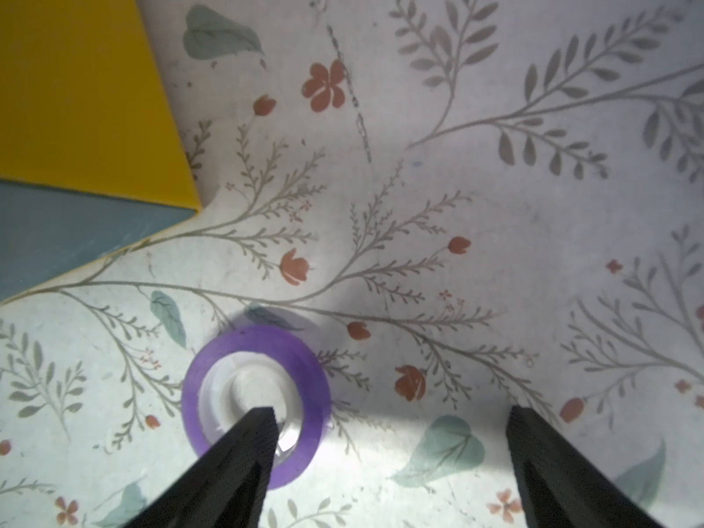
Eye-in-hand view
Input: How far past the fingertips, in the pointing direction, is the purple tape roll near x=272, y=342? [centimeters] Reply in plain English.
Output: The forward offset of the purple tape roll near x=272, y=342 from the gripper's fingertips along the approach axis is 2 centimeters.
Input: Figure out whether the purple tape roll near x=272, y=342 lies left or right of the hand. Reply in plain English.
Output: For alignment with the purple tape roll near x=272, y=342, the direction of travel is left.
